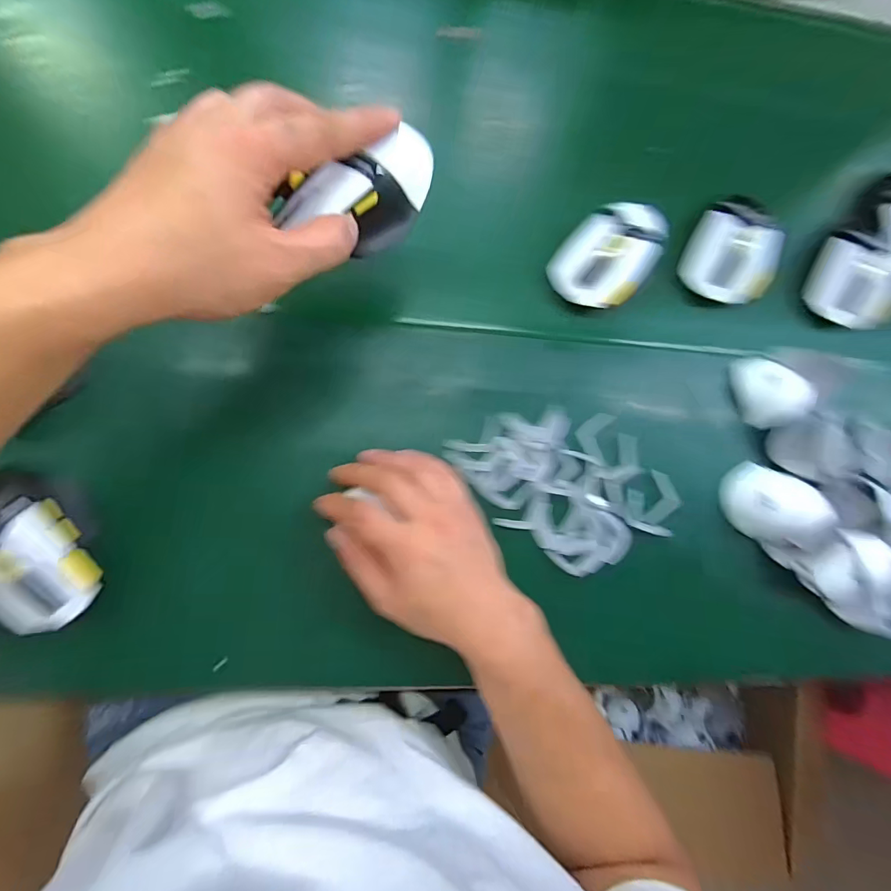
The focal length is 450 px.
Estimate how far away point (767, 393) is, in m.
0.394
